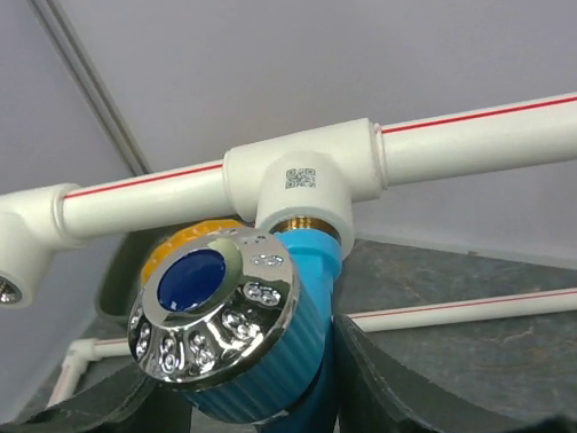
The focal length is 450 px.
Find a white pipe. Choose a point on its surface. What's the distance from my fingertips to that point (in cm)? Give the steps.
Where the fingertips would meet: at (265, 328), depth ≈ 14.9 cm
White pipe: at (575, 126), depth ≈ 15.7 cm
Ahead = object depth - fingertip depth = 15.7 - 14.9 = 0.8 cm
Right of the fingertips ≈ 11.0 cm
Down from the fingertips ≈ -7.0 cm
Total distance = √(ahead² + right² + down²) = √(0.8² + 11.0² + (-7.0)²) = 13.1 cm
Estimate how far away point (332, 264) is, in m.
0.157
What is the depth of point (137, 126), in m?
0.780
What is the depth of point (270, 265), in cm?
9.6
